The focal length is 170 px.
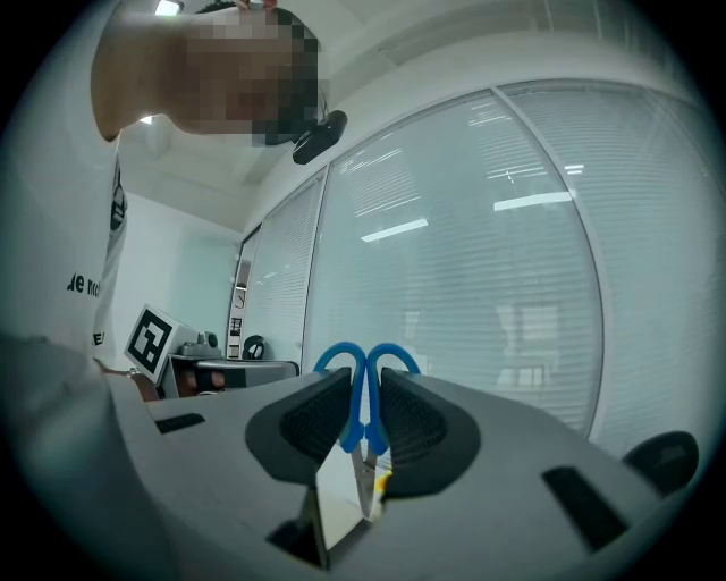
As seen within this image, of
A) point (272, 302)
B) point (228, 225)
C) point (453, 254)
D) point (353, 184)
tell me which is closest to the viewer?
point (453, 254)

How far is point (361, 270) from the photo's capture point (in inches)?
26.02

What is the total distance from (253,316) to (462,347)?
140.0 cm

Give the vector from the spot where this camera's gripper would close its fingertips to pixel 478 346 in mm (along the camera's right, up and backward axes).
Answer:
(301, -98, -277)

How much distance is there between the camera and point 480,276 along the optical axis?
410mm

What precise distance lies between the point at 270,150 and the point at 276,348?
7.848 feet

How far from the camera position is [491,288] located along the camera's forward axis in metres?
0.39

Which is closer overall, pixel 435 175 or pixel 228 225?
pixel 435 175

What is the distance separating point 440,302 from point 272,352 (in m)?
0.97

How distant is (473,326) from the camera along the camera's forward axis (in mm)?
401

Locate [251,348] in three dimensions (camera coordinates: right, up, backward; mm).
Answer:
(-723, -392, -955)

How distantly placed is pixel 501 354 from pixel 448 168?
61.7cm

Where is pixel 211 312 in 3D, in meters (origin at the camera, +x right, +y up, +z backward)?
(-1.928, -0.312, -1.745)

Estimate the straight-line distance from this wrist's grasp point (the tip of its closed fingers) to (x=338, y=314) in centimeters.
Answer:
59.3

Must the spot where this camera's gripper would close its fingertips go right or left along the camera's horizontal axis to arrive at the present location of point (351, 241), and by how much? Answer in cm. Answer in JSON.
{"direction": "left", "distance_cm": 4.9}

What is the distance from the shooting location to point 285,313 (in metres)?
0.92

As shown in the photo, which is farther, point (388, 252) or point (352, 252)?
point (352, 252)

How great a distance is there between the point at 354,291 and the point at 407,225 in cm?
31.4

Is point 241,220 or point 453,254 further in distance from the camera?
point 241,220

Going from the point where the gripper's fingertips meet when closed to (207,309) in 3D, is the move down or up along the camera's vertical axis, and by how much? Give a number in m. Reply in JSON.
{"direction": "down", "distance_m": 0.213}

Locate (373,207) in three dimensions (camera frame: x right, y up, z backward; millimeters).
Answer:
(41, 343, -689)

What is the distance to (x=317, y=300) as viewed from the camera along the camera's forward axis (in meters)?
0.78

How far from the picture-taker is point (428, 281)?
1.637 feet

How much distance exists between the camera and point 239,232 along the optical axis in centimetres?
208.0

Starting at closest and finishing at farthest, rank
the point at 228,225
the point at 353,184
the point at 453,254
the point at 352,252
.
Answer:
the point at 453,254 → the point at 352,252 → the point at 353,184 → the point at 228,225

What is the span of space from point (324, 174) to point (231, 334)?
222.3 centimetres

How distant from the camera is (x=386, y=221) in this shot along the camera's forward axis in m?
0.63
